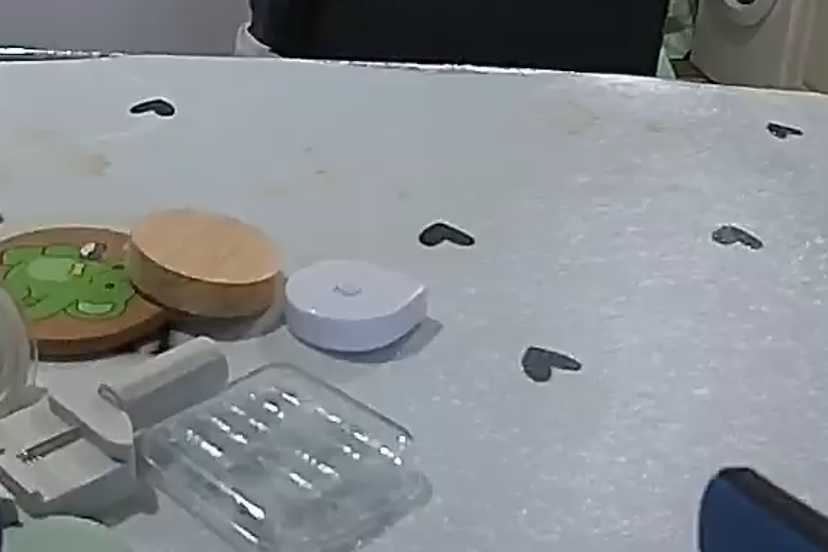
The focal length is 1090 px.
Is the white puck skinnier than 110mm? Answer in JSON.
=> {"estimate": true}
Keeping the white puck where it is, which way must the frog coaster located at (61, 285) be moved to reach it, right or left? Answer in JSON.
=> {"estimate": "right"}
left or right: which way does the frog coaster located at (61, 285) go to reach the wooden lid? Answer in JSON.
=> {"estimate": "right"}
